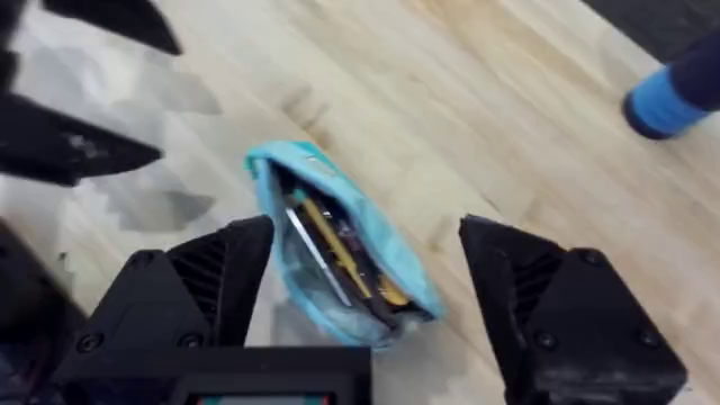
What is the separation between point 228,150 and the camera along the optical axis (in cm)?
46.0

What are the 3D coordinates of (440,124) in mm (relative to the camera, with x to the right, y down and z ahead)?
(90, -86, 490)

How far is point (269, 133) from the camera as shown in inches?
18.48

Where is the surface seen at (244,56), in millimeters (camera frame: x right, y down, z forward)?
(-144, -168, 494)

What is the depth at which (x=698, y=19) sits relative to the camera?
1.676m

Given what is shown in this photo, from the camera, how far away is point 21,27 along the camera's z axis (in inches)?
18.93

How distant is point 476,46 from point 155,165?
409 mm

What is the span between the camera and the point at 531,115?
503 millimetres

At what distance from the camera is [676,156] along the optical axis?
502 mm

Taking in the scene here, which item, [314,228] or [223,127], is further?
[223,127]

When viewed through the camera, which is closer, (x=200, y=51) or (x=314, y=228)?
(x=314, y=228)

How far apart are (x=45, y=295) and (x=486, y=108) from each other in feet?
1.658

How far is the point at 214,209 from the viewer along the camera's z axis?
0.441 m

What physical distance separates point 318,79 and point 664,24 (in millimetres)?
1810

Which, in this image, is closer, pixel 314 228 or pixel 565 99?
pixel 314 228

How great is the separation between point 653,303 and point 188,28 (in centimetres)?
62.0

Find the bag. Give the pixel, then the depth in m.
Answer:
(339, 226), 0.404 m

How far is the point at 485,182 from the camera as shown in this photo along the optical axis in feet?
1.552
